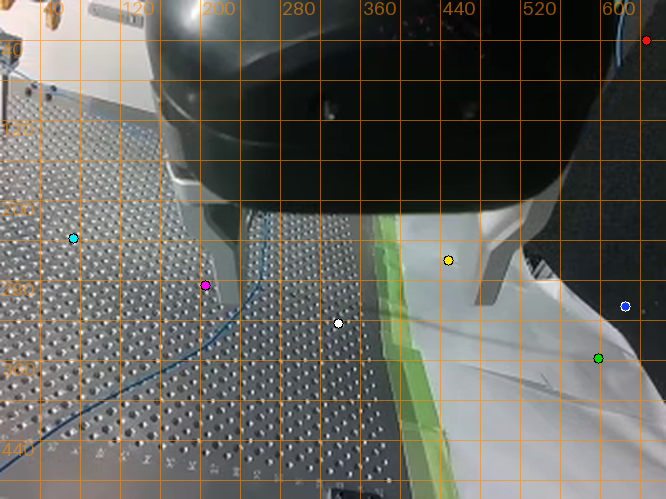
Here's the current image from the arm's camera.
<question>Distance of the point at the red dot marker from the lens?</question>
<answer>0.982 m</answer>
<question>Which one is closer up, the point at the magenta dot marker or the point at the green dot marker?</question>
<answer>The point at the magenta dot marker</answer>
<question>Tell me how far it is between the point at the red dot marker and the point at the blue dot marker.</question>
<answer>0.402 m</answer>
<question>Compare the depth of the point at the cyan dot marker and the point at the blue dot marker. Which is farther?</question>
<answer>The point at the blue dot marker</answer>
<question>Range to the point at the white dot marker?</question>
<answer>0.779 m</answer>
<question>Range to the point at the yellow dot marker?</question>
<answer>0.999 m</answer>
